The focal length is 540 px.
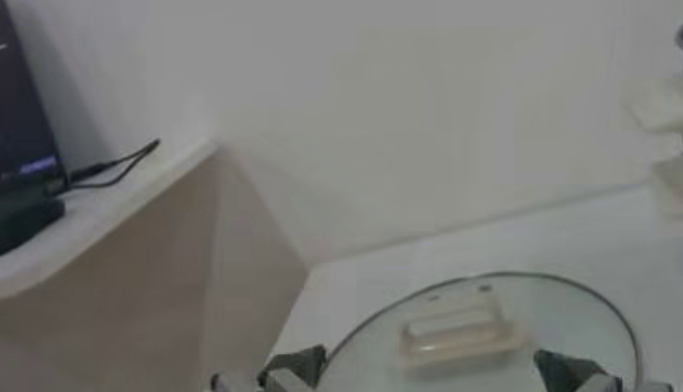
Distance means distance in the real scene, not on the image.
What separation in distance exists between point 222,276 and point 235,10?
0.363 m

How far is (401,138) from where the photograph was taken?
2.181 feet

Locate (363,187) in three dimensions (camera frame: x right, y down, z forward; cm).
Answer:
(3.0, -1.0, 70.0)

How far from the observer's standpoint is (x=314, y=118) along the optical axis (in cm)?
68.2

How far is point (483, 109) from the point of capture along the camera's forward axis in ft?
2.058

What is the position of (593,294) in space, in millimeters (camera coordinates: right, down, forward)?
(230, 90, 465)

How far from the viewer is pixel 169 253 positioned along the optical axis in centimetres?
80.4

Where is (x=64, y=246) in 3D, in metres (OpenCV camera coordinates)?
(-0.224, 0.043, 0.471)

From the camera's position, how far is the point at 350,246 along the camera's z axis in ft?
2.414

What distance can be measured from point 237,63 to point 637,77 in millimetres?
467

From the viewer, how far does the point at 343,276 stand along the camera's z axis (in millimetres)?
684

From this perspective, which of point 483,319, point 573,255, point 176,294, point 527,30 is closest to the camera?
point 483,319

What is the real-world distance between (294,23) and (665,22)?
41.1 centimetres

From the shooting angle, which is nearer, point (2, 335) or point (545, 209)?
point (545, 209)

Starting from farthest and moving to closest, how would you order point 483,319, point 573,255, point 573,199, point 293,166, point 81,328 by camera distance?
point 81,328
point 293,166
point 573,199
point 573,255
point 483,319

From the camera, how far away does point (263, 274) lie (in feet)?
2.571

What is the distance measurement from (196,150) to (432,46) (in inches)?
12.03

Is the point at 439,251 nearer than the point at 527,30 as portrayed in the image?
No

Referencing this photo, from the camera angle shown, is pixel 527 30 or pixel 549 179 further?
pixel 549 179

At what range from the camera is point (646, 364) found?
1.224 feet

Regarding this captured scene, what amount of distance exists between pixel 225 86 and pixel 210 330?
37.5cm

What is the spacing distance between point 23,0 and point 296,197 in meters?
0.401

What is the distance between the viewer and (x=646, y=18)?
0.551 metres
